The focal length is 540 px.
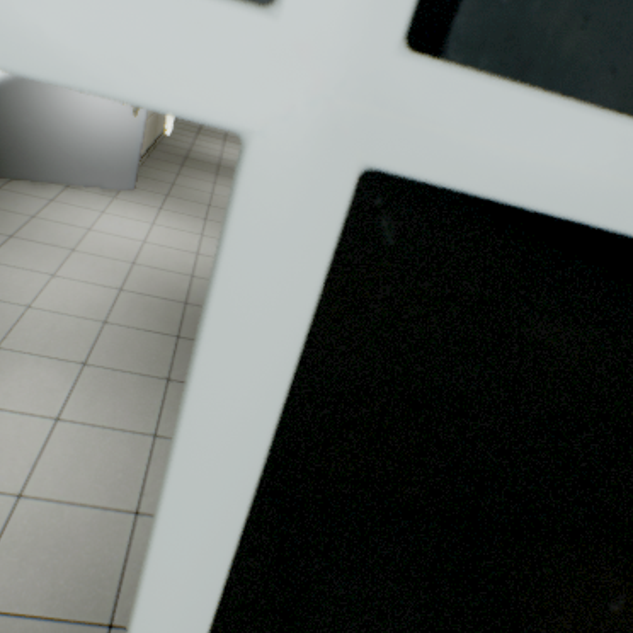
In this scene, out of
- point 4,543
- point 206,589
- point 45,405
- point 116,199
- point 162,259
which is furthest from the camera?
point 116,199

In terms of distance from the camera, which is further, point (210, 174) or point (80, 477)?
point (210, 174)

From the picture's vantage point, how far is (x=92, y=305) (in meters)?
3.75

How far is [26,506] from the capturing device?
2.29 m

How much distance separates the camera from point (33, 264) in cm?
399

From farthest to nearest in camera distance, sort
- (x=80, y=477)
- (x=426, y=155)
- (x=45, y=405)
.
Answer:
(x=45, y=405), (x=80, y=477), (x=426, y=155)

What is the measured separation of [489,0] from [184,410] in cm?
34

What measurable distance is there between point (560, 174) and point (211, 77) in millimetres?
225

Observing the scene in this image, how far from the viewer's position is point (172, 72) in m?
0.29

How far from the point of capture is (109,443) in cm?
273

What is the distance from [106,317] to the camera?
12.1 ft

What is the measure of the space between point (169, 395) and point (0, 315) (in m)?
1.24

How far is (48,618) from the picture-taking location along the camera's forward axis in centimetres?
196

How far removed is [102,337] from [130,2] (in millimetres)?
3457

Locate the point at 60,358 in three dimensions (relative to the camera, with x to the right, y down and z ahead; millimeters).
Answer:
(-1527, 243, 3169)

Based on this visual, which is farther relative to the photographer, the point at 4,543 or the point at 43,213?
the point at 43,213

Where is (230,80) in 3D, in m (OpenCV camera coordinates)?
(-0.05, -0.14, 0.30)

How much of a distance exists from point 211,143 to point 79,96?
13.9 feet

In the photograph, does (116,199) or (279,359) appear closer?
(279,359)

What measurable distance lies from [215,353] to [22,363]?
10.2 feet

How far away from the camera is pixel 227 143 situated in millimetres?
9583

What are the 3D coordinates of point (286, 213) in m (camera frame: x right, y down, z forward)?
(-0.02, -0.07, 0.34)

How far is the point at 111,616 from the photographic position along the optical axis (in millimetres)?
2036
